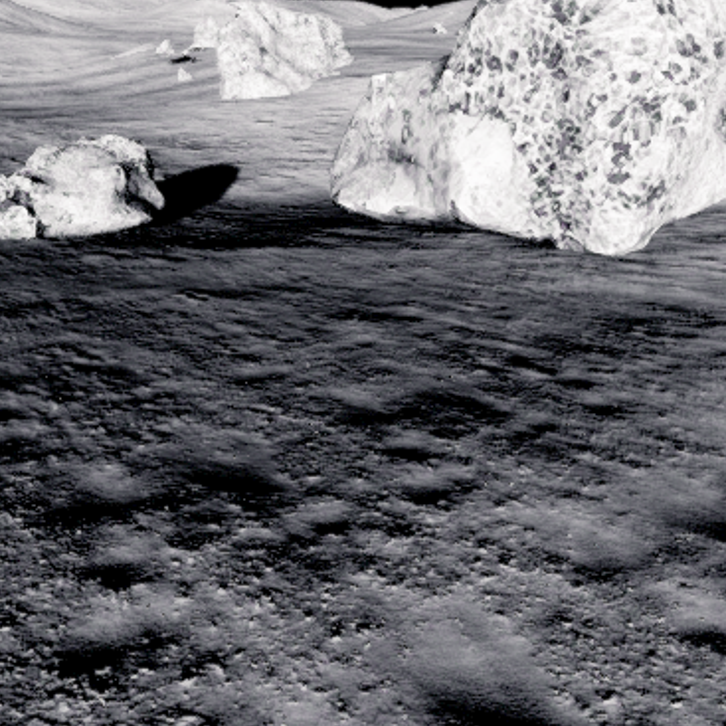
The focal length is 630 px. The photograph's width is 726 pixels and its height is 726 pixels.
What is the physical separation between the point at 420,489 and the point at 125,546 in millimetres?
3503

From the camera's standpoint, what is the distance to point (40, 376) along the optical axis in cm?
1005

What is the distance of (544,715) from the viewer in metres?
4.93

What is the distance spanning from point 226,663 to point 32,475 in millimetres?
3847

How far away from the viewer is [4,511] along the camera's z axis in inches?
268

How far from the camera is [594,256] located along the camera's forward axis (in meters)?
20.1

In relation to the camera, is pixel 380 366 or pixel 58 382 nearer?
pixel 58 382

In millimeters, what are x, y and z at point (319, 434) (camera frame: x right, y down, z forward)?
(-625, 1045, 8954)

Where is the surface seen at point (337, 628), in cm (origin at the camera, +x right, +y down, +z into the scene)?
(-24, 245, 561)

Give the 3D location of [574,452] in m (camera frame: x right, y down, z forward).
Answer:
(2.99, 1.29, 8.94)

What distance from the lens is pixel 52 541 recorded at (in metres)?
6.42

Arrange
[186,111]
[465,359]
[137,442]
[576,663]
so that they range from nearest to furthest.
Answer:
[576,663] → [137,442] → [465,359] → [186,111]

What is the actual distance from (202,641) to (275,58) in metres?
67.2

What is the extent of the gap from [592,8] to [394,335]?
37.6ft

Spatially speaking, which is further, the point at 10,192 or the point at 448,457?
the point at 10,192

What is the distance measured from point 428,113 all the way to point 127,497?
18.2m

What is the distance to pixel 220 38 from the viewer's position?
62.2 meters

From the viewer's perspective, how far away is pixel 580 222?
1972 centimetres

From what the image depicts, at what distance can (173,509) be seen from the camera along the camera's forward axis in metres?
7.06

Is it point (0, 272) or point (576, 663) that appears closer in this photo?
point (576, 663)

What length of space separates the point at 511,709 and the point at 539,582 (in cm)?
165

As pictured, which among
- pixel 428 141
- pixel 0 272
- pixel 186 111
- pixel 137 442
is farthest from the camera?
pixel 186 111

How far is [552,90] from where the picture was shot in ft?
61.5
